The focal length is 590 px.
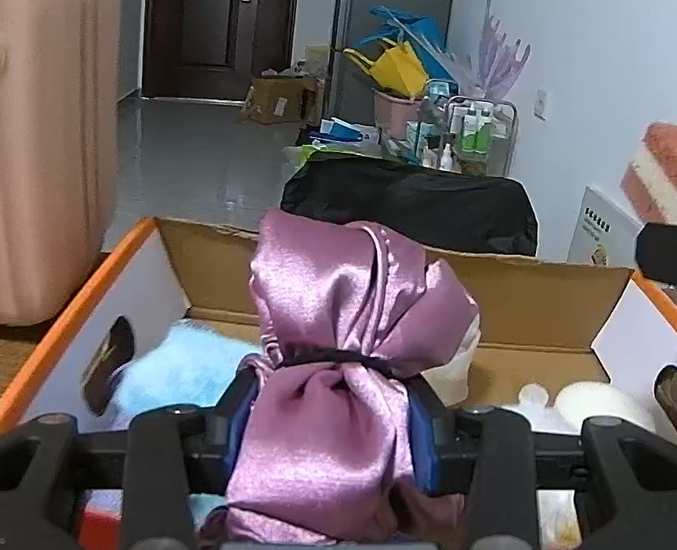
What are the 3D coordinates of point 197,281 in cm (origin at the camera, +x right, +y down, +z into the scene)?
(-9.1, 0.5, 37.0)

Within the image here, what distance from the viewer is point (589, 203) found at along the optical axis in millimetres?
1348

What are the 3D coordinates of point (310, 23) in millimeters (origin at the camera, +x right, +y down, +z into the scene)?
(-213, -1940, 4233)

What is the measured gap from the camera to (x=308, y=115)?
4.021 m

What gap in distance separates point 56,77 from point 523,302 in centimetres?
31.3

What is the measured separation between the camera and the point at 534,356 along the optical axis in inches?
15.08

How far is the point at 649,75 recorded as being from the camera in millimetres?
1101

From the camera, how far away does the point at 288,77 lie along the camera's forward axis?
3.955 metres

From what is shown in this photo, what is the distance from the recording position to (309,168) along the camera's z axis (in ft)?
3.601

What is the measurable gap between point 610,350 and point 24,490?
1.230 ft

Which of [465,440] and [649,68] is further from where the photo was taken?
[649,68]

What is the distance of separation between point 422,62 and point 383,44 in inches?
9.80

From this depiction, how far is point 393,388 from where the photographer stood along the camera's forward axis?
5.07 inches

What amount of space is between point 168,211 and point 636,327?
2.363m

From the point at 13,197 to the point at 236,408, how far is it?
0.238 meters

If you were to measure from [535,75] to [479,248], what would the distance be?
89.0 centimetres

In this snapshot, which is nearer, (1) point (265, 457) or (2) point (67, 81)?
(1) point (265, 457)

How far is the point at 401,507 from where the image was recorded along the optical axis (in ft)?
0.369

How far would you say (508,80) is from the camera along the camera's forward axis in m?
1.915

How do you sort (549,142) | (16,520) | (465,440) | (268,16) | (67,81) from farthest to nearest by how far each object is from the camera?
(268,16) → (549,142) → (67,81) → (465,440) → (16,520)

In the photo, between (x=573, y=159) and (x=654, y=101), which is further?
(x=573, y=159)

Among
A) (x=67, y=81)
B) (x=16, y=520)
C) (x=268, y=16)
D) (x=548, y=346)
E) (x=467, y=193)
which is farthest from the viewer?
(x=268, y=16)

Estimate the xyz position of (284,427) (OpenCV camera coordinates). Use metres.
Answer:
(-0.011, 0.030, 0.112)
